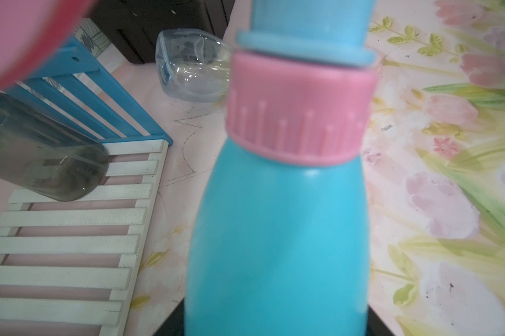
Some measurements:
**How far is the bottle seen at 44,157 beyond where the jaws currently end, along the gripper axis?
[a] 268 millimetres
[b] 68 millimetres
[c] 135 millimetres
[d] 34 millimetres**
c

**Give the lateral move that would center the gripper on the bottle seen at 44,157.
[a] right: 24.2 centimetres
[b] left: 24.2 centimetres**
b

